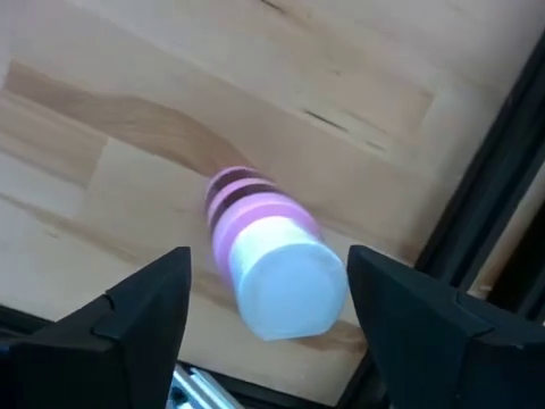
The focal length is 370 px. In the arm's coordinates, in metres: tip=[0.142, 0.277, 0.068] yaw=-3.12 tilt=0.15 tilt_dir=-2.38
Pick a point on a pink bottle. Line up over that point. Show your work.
Pink bottle: pixel (282, 270)
Going straight down, the gripper lands at: (278, 265)
Error right in the picture ≈ -0.004 m
Error up in the picture ≈ 0.008 m
Picture right, in the arm's axes = (cos(yaw), sin(yaw)) = (cos(-3.12), sin(-3.12)) = (-1.000, -0.022)
Picture up, in the arm's axes = (-sin(yaw), cos(yaw)) = (0.022, -1.000)
Move = error right × picture right + error up × picture up = -0.004 × (-1.000, -0.022) + 0.008 × (0.022, -1.000) = (0.004, -0.008) m
Goal = tip + move = (0.142, 0.277) + (0.004, -0.008) = (0.146, 0.269) m
Distance to move = √(0.004² + (-0.008)²) = 0.009 m
Lined up already (within 0.02 m)? 0.009 < 0.02, so yes
